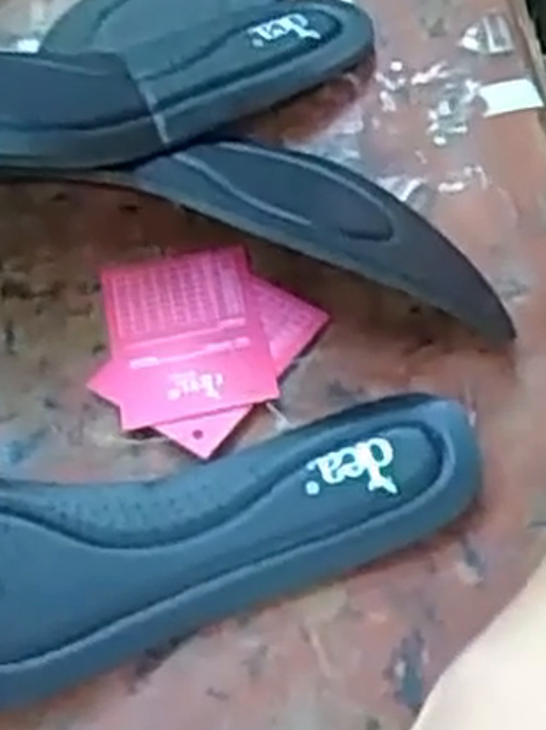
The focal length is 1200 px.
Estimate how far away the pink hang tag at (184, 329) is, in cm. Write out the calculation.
Edges: (89, 383), (268, 343)
True span ≈ 6.7 cm
Span in the image = √((268 − 89)² + (383 − 343)²) = 183 px
Depth = focal length × true span / span in the image = 1200 × 6.7 / 183 = 43.9 cm
